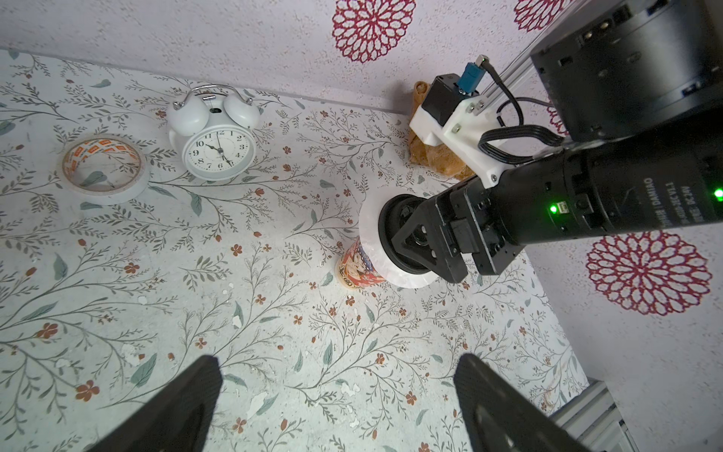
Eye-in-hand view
the depth at the surface at (264, 88) in inches? Just the number.
22.1

In this picture, how far from the camera is the surface at (58, 260) in inches? Just the number.
11.7

At what distance from the camera does the surface at (112, 181) appear in inches? Just the number.
13.8

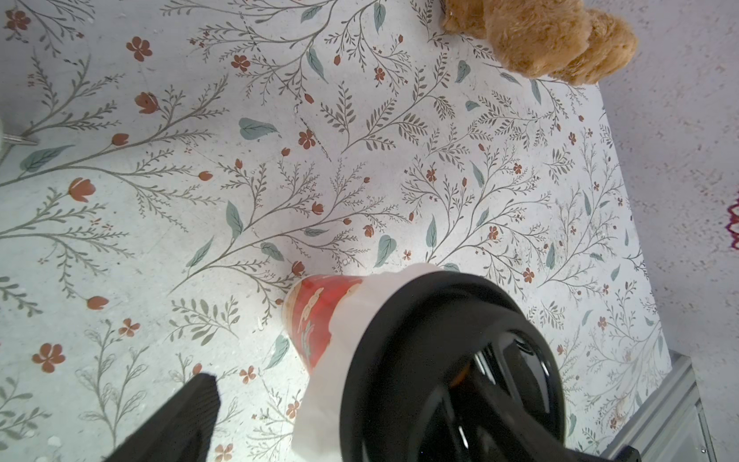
the depth at the surface at (8, 14) in inches? Just the number.
6.7

In this picture, how far from the camera is the surface at (575, 102) in inches? Just the number.
16.6

At what distance from the camera does the surface at (92, 155) appear in inches? Just the number.
7.5

